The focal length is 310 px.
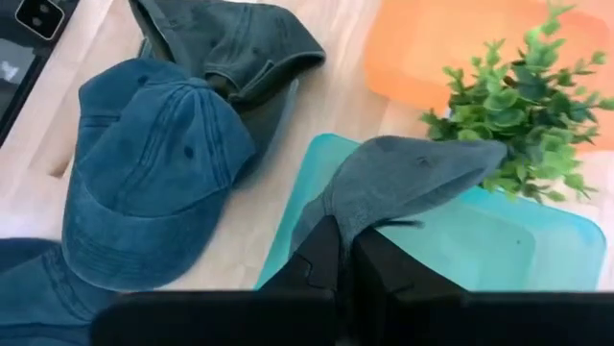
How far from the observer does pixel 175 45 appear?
0.333m

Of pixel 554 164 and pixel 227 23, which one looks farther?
pixel 227 23

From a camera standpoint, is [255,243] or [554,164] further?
[255,243]

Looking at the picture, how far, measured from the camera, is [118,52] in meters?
0.390

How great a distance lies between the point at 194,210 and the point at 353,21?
28.9 centimetres

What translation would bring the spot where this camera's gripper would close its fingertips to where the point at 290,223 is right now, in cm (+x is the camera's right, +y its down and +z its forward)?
(-3.0, 3.2, 21.7)

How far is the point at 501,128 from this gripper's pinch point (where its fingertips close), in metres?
0.160

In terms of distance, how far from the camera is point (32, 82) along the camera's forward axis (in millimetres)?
391

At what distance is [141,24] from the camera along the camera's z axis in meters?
0.313

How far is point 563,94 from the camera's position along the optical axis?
0.674 feet

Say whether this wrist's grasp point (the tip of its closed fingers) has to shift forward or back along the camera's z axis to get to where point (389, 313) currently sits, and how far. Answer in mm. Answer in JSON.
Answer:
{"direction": "back", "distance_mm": 50}

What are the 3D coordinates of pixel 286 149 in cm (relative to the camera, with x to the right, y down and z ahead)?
(-2.5, -3.0, 35.3)

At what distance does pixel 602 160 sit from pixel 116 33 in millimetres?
589

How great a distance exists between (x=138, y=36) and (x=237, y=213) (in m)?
0.265

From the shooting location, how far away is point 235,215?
0.343 m

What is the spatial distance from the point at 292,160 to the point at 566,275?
30.4cm

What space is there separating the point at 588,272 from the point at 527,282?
2.35 inches

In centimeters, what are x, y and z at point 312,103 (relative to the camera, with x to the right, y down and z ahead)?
(0.5, -8.4, 36.1)

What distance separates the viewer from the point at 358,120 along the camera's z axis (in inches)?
13.91

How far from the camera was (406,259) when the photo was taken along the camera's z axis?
2.81 inches

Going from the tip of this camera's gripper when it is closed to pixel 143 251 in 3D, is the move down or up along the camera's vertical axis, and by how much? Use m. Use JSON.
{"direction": "down", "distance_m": 0.052}

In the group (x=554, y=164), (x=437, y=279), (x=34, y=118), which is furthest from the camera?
(x=34, y=118)

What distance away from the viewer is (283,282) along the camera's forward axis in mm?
61

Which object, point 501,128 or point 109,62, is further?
point 109,62

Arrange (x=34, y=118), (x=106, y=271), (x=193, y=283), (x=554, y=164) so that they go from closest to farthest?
(x=554, y=164)
(x=106, y=271)
(x=193, y=283)
(x=34, y=118)

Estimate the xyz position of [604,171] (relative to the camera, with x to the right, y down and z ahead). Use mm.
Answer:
(312, -4, 322)
